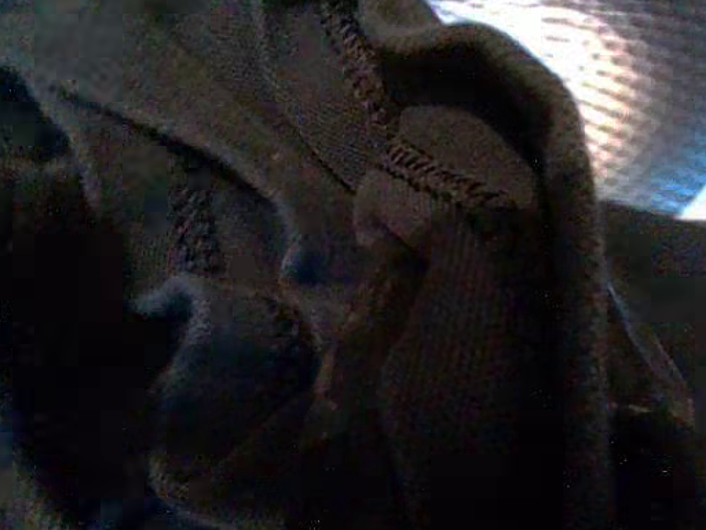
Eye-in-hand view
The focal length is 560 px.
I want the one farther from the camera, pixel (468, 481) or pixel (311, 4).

Pixel (311, 4) is farther.

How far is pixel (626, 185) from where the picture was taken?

Roughly 414 millimetres from the viewpoint.

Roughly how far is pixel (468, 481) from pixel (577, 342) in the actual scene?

Around 21 millimetres.

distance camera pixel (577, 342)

Approximately 60 millimetres.

